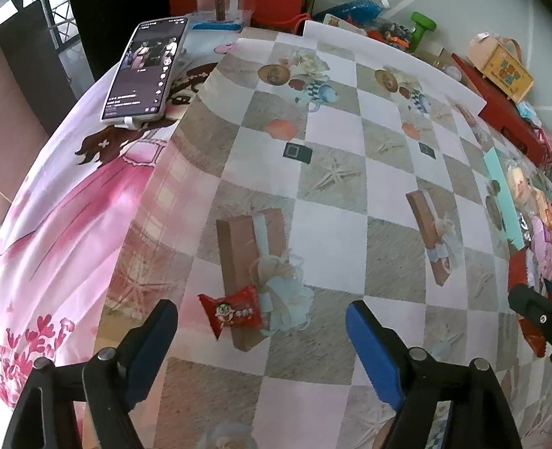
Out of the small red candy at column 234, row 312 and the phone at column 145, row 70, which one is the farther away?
I'd go with the phone.
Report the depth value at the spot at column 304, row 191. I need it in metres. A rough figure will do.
It's about 0.20 m away.
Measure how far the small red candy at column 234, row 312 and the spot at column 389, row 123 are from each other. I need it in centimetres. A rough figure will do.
The distance is about 27 cm.
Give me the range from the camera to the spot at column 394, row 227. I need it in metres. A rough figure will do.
About 0.20 m.
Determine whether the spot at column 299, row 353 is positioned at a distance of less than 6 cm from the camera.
no
